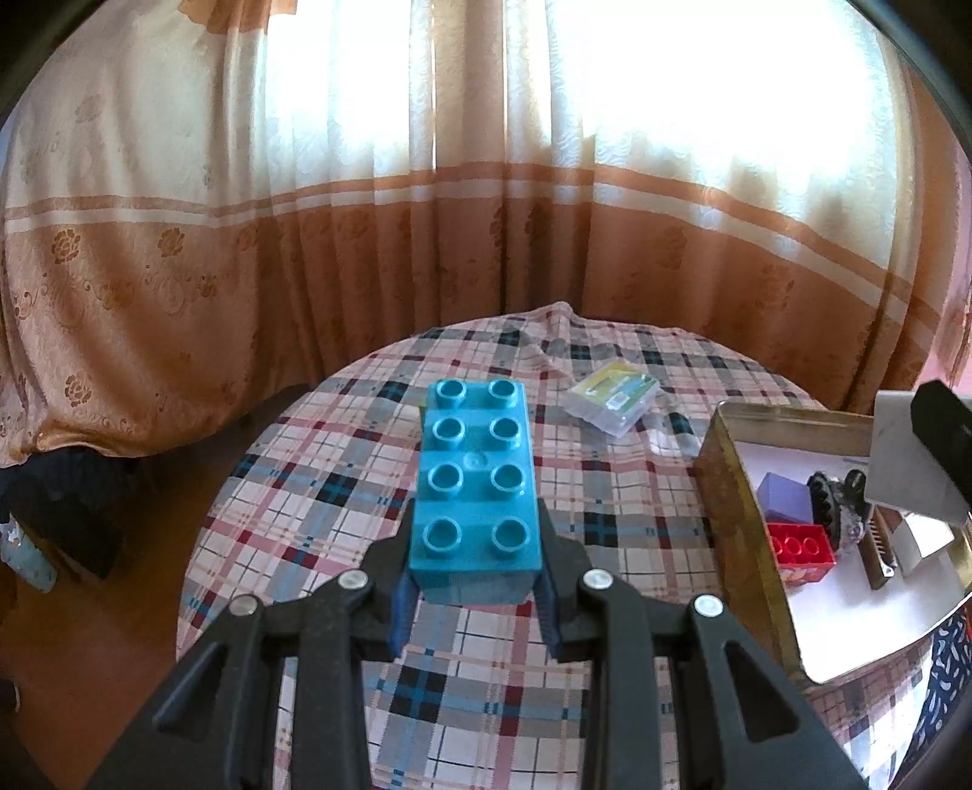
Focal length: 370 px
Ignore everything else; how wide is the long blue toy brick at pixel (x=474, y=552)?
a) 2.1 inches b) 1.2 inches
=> b)
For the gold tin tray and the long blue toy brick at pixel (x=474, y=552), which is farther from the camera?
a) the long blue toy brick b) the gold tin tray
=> b)
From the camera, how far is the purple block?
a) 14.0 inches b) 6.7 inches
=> b)
